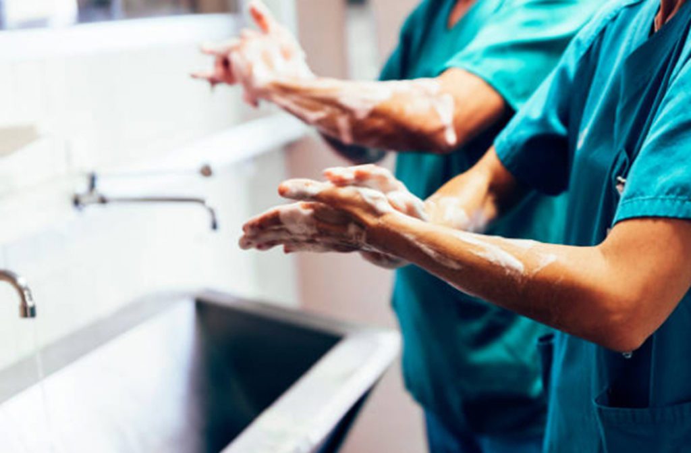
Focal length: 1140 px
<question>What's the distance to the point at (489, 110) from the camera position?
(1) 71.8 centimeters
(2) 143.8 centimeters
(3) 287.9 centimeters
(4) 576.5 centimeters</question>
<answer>2</answer>
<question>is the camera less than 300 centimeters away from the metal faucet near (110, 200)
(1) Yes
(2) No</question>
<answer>1</answer>
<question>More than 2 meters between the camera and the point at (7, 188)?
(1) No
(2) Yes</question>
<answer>1</answer>
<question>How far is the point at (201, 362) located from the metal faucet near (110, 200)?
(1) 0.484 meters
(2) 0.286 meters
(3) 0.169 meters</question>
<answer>2</answer>
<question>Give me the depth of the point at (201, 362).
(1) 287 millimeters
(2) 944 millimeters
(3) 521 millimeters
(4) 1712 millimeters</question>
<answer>4</answer>
